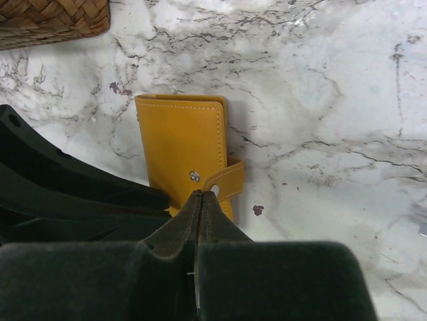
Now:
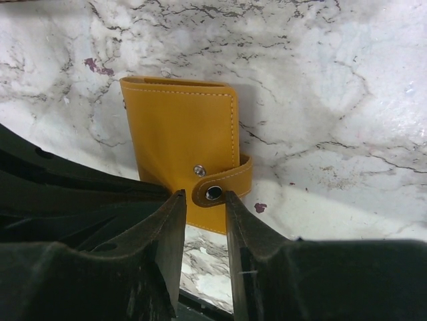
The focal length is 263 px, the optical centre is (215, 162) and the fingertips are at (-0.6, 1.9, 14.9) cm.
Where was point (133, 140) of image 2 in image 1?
[145, 151]
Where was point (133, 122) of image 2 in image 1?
[145, 134]
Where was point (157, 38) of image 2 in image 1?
[166, 62]
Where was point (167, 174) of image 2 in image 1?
[170, 180]
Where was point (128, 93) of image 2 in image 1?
[140, 109]
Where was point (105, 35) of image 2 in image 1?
[126, 63]
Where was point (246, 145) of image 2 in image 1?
[241, 149]
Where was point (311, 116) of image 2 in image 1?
[295, 118]
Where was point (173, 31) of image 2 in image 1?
[178, 55]
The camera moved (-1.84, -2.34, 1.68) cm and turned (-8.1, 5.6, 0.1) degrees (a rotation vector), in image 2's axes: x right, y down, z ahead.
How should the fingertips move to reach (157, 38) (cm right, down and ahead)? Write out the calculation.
In image 1: (166, 62)
Lens distortion: small
Corrected for the turn = (166, 62) rotated by (8.1, -5.6, -0.1) degrees = (134, 14)
Disparity in y = 14 - 38 = -24 px
Pixels from centre = 14 - 162 = -148 px
Depth = (focal length · move down - pixels from centre · move ahead) / disparity = (263 · (-2.34) - (-148) · 1.68) / (-24) = (-615.42 - (-248.64)) / (-24) = -366.78 / (-24) = 15.3 cm
Right of the camera = (x - centre x) · depth / focal length = (157 - 215) · 15.3 / 263 = -3.4 cm
Down from the camera = (y - centre y) · depth / focal length = (38 - 162) · 15.3 / 263 = -7.2 cm
Offset = (right, down, depth) - fingertips = (-3.4, -7.2, 15.3) - (-0.6, 1.9, 14.9) = (-2.8, -9.1, 0.4) cm
Would the fingertips close on that exact spot? no
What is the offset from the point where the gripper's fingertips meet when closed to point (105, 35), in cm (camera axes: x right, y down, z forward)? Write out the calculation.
In image 1: (126, 63)
Lens distortion: small
Corrected for the turn = (126, 63) rotated by (8.1, -5.6, -0.1) degrees = (89, 13)
Disparity in y = 13 - 35 = -22 px
Pixels from centre = 13 - 162 = -149 px
Depth = (focal length · move down - pixels from centre · move ahead) / disparity = (263 · (-2.34) - (-149) · 1.68) / (-22) = (-615.42 - (-250.32)) / (-22) = -365.1 / (-22) = 16.6 cm
Right of the camera = (x - centre x) · depth / focal length = (105 - 215) · 16.6 / 263 = -6.9 cm
Down from the camera = (y - centre y) · depth / focal length = (35 - 162) · 16.6 / 263 = -8.0 cm
Offset = (right, down, depth) - fingertips = (-6.9, -8.0, 16.6) - (-0.6, 1.9, 14.9) = (-6.3, -9.9, 1.7) cm
Would the fingertips close on that exact spot? no
